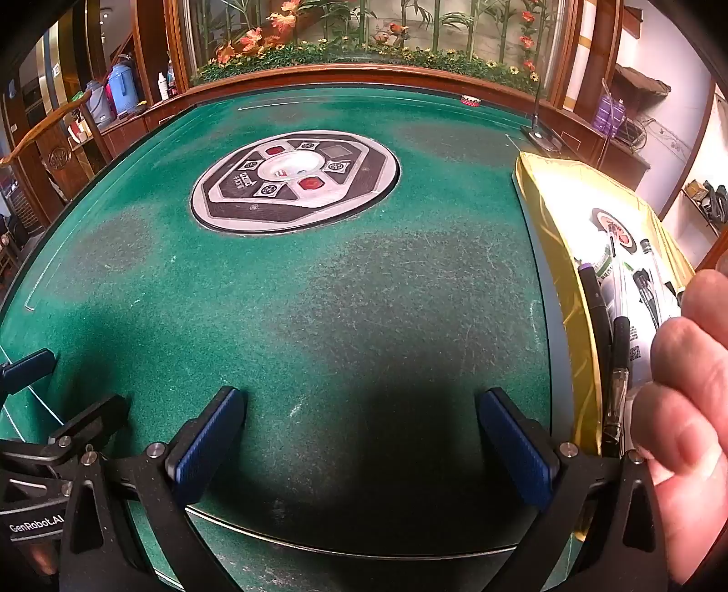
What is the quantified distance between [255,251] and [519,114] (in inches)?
23.88

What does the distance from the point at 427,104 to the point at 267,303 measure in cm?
45.1

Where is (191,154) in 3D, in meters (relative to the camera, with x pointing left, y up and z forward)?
(0.221, 0.196, 0.271)

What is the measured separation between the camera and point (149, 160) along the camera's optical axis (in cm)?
28.5

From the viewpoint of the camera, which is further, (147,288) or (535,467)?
(147,288)

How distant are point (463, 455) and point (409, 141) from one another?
0.975 feet

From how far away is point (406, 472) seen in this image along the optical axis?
0.098 metres

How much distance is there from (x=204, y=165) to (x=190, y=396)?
260mm

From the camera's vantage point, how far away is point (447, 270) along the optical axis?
159 millimetres

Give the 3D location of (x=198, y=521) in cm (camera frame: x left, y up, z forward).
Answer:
(7.1, -9.2, 7.8)

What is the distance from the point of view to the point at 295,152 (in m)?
0.246

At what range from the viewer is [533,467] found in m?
0.062

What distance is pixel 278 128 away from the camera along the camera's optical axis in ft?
0.981

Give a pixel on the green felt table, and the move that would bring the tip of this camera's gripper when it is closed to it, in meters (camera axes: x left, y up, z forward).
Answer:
(318,296), offset (0.024, 0.042, 0.017)

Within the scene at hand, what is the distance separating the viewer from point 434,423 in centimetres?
11.0

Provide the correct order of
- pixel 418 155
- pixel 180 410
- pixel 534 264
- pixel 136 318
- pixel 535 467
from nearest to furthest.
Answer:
pixel 535 467 → pixel 180 410 → pixel 136 318 → pixel 534 264 → pixel 418 155

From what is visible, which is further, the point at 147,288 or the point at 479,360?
the point at 147,288

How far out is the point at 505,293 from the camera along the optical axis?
15.0 cm

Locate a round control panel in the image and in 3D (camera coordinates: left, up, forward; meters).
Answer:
(295,176), at (0.057, 0.112, 0.216)

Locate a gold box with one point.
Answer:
(550, 219)
